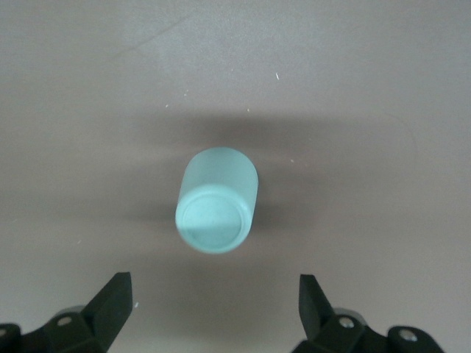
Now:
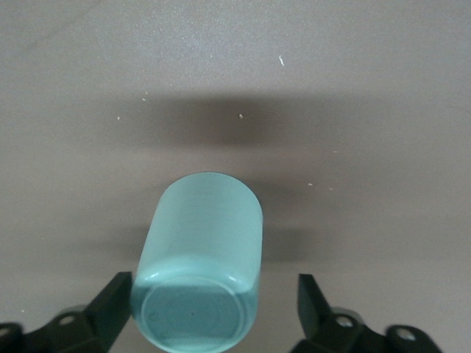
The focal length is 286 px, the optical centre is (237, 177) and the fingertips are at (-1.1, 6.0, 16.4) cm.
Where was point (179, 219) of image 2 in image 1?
[204, 169]
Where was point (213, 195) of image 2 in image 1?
[226, 158]
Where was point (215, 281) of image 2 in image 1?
[228, 199]
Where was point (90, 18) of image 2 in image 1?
[156, 41]
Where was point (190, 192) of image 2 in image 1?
[210, 155]
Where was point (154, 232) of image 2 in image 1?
[187, 177]
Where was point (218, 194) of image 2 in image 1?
[229, 156]
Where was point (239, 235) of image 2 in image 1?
[242, 182]
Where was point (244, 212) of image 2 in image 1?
[246, 172]
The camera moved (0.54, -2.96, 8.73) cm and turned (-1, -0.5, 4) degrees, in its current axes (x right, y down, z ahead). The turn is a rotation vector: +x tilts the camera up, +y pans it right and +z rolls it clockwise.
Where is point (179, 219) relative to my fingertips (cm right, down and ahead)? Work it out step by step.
In image 1: (204, 169)
Lens distortion: small
Corrected for the turn = (204, 169) rotated by (1, 0.5, -4) degrees = (206, 166)
Disparity in y = 166 - 219 = -53 px
Pixels from centre = 166 - 177 = -11 px
Depth = (focal length × move down - pixels from centre × move ahead) / disparity = (286 × (-2.96) - (-11) × 8.73) / (-53) = (-846.56 - (-96.03)) / (-53) = -750.53 / (-53) = 14.2 cm
Right of the camera = (x - centre x) × depth / focal length = (179 - 237) × 14.2 / 286 = -2.9 cm
Down from the camera = (y - centre y) × depth / focal length = (219 - 177) × 14.2 / 286 = 2.1 cm
From the fingertips = (right, down, depth) - fingertips = (-2.9, 2.1, 14.2) - (-1.1, 6.0, 16.4) = (-1.8, -3.9, -2.2) cm
Between the fingers? no
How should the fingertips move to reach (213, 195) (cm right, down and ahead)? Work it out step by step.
In image 1: (226, 158)
Lens distortion: small
Corrected for the turn = (226, 158) rotated by (1, 0.5, -4) degrees = (227, 154)
Disparity in y = 154 - 195 = -41 px
Pixels from centre = 154 - 177 = -23 px
Depth = (focal length × move down - pixels from centre × move ahead) / disparity = (286 × (-2.96) - (-23) × 8.73) / (-41) = (-846.56 - (-200.79)) / (-41) = -645.77 / (-41) = 15.8 cm
Right of the camera = (x - centre x) × depth / focal length = (213 - 237) × 15.8 / 286 = -1.3 cm
Down from the camera = (y - centre y) × depth / focal length = (195 - 177) × 15.8 / 286 = 1.0 cm
From the fingertips = (right, down, depth) - fingertips = (-1.3, 1.0, 15.8) - (-1.1, 6.0, 16.4) = (-0.2, -5.0, -0.6) cm
Between the fingers? no
